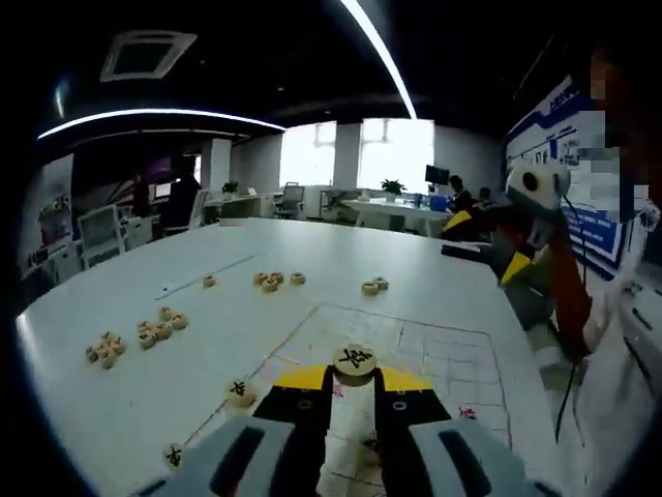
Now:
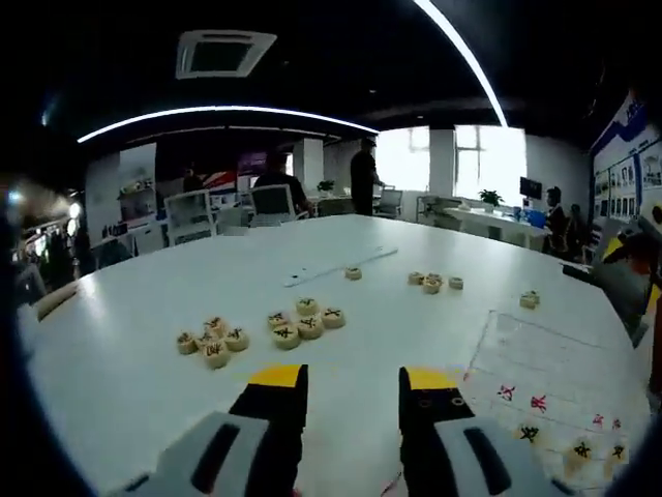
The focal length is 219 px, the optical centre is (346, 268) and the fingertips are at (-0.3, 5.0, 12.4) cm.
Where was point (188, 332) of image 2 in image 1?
[92, 346]
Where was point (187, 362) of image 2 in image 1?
[91, 368]
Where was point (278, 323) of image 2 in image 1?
[143, 329]
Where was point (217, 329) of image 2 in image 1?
[108, 340]
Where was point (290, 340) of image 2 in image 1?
[147, 341]
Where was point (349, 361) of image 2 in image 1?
[183, 354]
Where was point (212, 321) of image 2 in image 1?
[105, 335]
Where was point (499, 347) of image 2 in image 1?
[313, 337]
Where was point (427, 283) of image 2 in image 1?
[266, 282]
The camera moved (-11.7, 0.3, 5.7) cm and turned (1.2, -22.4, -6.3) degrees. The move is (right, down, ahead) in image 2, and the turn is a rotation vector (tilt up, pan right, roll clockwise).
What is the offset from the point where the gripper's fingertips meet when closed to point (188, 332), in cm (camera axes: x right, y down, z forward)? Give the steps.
Same point in image 1: (92, 346)
Lens distortion: too large to triangulate
Depth: about 18.8 cm
Right of the camera: about -17.4 cm
Down from the camera: about 7.1 cm
Offset = (right, down, depth) - fingertips = (-17.4, 7.1, 18.8) - (-0.3, 5.0, 12.4) = (-17.1, 2.1, 6.4) cm
Between the fingers? no
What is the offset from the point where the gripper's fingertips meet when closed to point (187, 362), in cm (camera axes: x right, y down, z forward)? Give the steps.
Same point in image 1: (91, 368)
Lens distortion: too large to triangulate
Depth: about 16.0 cm
Right of the camera: about -15.7 cm
Down from the camera: about 9.4 cm
Offset = (right, down, depth) - fingertips = (-15.7, 9.4, 16.0) - (-0.3, 5.0, 12.4) = (-15.4, 4.4, 3.6) cm
Between the fingers? no
